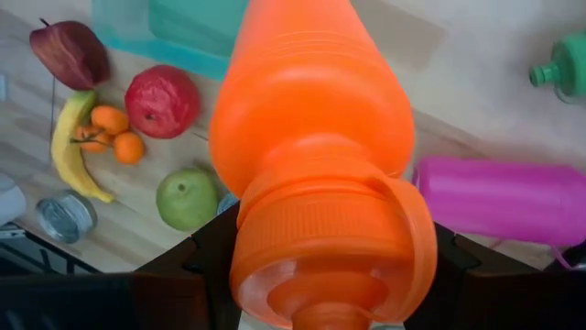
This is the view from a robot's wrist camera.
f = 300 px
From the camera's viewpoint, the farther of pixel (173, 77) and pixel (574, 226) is pixel (173, 77).
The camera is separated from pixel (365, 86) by 8.5 centimeters.
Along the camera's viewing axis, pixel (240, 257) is 6.2 centimeters out.
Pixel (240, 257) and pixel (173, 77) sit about 29.5 centimeters from each other.
